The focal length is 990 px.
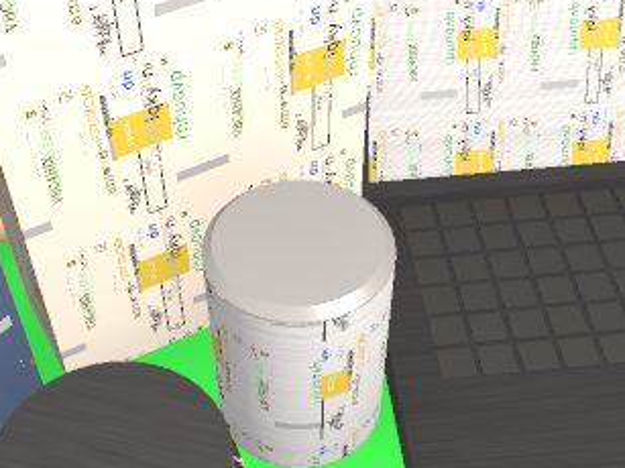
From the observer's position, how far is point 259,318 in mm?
356

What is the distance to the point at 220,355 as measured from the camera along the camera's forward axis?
1.296 feet

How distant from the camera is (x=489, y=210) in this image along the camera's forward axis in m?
0.525

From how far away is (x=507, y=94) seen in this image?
519 millimetres

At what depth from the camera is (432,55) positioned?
0.508 metres

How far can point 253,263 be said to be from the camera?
367 mm

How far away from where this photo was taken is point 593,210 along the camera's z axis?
52.5 cm

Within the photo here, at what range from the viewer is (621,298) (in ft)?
1.591
